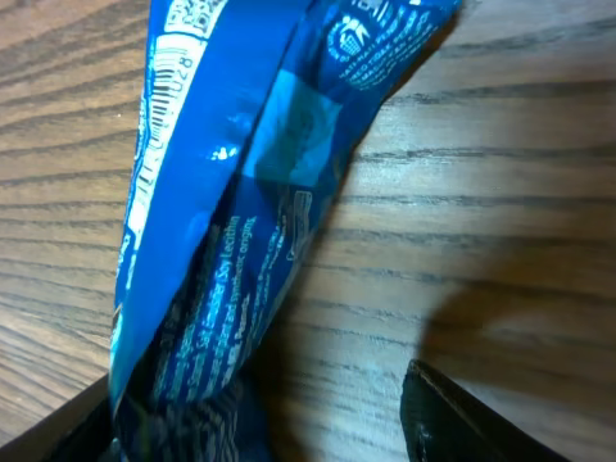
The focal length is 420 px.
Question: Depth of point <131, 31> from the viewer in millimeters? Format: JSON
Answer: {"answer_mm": 109}

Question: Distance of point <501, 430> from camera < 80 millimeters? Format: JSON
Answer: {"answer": true}

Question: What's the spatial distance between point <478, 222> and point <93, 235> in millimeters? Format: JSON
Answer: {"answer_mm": 117}

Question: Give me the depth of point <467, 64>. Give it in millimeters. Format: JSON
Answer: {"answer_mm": 83}

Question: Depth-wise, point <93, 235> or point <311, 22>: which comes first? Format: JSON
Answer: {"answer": "point <311, 22>"}

